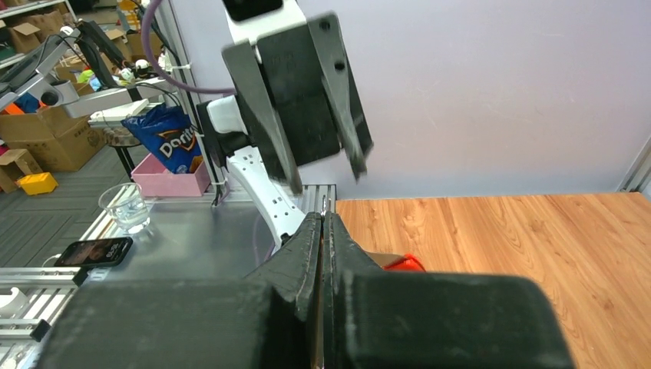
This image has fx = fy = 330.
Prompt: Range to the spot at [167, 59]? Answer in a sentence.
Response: In this image, the depth of the spot at [167, 59] is roughly 66.8 centimeters.

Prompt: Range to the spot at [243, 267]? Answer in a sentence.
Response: In this image, the depth of the spot at [243, 267] is roughly 66.4 centimeters.

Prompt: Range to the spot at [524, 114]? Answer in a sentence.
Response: In this image, the depth of the spot at [524, 114] is roughly 70.9 centimeters.

